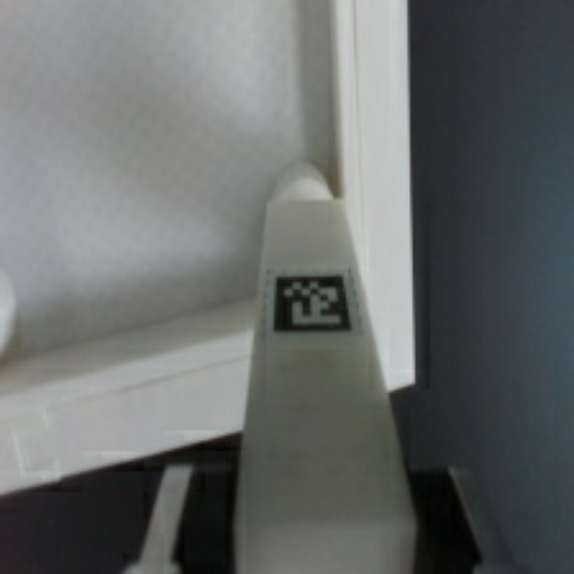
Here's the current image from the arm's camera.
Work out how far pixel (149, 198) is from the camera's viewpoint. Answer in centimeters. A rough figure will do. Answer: 20 centimeters
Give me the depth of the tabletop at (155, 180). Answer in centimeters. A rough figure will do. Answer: 20 centimeters
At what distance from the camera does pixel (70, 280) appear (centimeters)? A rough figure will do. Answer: 21 centimeters
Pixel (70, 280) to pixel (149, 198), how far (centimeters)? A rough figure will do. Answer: 5 centimeters
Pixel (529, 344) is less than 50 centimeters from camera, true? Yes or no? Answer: yes
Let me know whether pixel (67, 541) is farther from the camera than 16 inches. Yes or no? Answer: no
